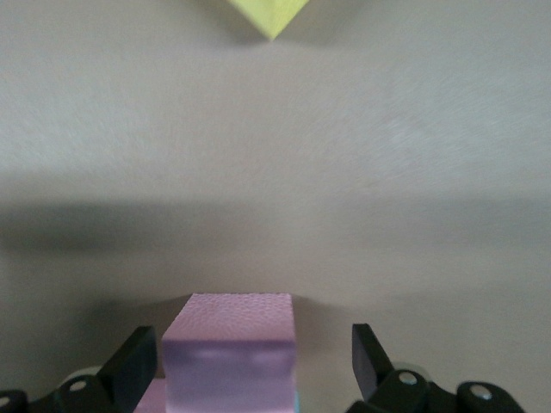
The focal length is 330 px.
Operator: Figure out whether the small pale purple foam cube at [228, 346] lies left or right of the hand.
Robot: Left for the small pale purple foam cube at [228, 346].
